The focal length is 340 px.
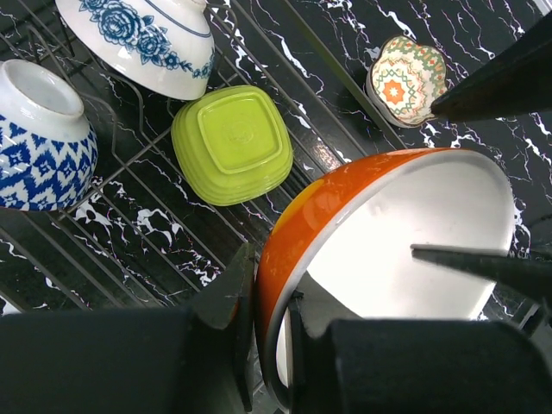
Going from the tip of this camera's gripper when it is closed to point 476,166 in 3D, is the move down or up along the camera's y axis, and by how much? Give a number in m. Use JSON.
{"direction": "up", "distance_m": 0.034}

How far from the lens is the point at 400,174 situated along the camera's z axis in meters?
0.095

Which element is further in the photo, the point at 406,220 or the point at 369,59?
the point at 369,59

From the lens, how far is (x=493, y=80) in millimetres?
105

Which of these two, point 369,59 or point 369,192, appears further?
point 369,59

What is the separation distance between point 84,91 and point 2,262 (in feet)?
0.536

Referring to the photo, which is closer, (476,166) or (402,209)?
(476,166)

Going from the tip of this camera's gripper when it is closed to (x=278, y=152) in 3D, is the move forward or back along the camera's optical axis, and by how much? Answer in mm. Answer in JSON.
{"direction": "forward", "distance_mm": 125}

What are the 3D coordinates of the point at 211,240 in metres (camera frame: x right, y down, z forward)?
(-0.063, 0.029, 0.325)

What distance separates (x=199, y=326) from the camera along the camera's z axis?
1.62 inches

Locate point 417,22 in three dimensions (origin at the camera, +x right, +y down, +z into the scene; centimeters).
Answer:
(17.3, -23.0, 40.9)

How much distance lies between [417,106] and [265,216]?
221mm

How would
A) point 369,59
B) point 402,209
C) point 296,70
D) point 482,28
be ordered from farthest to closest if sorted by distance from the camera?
point 482,28
point 369,59
point 296,70
point 402,209

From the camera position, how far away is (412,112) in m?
0.384

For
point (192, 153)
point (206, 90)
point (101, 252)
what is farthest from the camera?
point (206, 90)

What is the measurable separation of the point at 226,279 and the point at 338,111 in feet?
1.016

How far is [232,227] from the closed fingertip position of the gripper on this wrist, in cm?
18.7

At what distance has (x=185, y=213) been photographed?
1.052 ft

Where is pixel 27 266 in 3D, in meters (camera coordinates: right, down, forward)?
(-0.213, 0.048, 0.283)

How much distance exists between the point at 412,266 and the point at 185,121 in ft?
0.653

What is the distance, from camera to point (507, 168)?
17.00 inches

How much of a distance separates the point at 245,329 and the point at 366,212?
9.2 cm

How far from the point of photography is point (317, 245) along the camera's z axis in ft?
0.299

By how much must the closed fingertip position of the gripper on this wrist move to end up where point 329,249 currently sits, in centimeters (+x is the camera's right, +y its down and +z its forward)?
(2.7, 0.0, 1.2)

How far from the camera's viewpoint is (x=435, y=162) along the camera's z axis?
3.91 inches

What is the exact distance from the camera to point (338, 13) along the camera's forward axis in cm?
37.9

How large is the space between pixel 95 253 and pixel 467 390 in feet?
1.059
